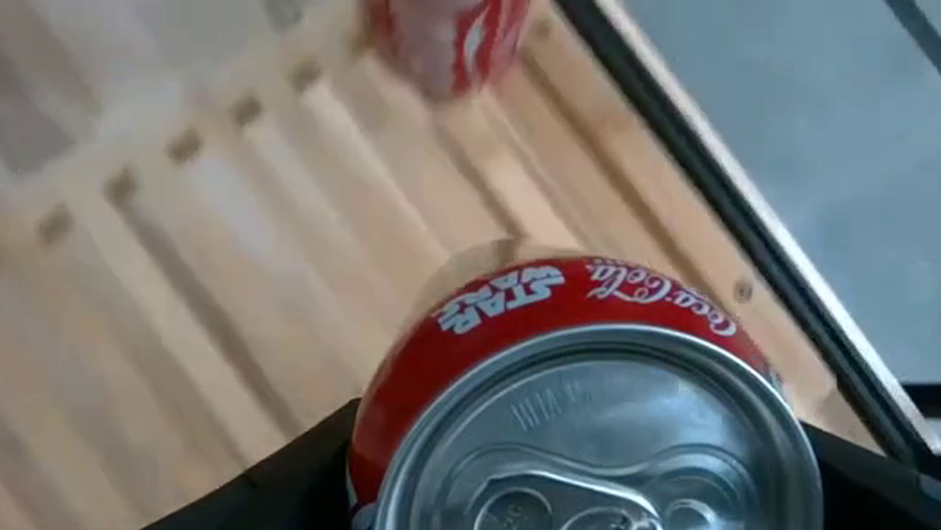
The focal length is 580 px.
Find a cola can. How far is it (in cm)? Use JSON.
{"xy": [584, 482], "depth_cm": 6.9}
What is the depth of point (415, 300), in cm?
22.6
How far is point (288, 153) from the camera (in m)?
0.229
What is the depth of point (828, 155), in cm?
141.5
